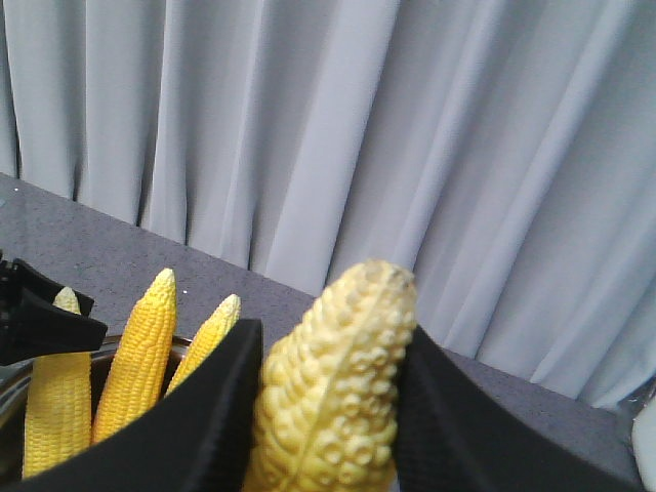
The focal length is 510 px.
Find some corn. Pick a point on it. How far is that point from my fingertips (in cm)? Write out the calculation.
Where the fingertips would meet: at (323, 361), depth ≈ 12.0 cm
Corn: at (324, 427), depth ≈ 8.3 cm
Forward = object depth - fingertip depth = 8.3 - 12.0 = -3.7 cm
Right of the fingertips ≈ 0.0 cm
Down from the fingertips ≈ 0.1 cm
Total distance = √(forward² + right² + down²) = √((-3.7)² + 0.0² + 0.1²) = 3.7 cm
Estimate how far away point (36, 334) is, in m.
0.378
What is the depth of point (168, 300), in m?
0.472
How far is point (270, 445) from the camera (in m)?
0.069
